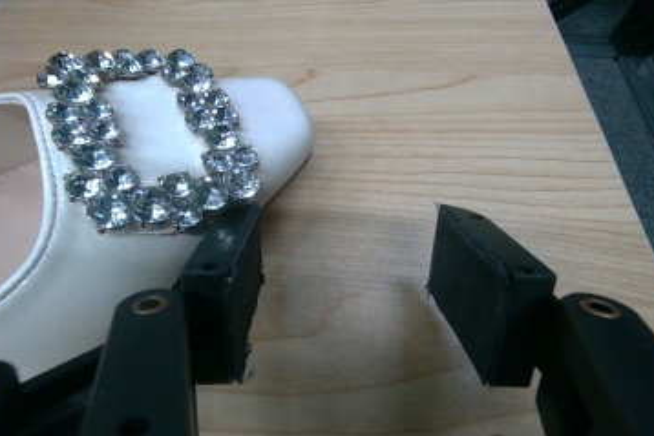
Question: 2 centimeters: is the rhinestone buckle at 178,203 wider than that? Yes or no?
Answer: yes

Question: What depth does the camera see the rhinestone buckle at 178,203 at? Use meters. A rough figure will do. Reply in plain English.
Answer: From the lens, the rhinestone buckle at 178,203 is about 0.10 meters away.

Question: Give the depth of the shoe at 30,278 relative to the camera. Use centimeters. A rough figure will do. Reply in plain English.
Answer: The range from the camera to the shoe at 30,278 is 8 centimeters.

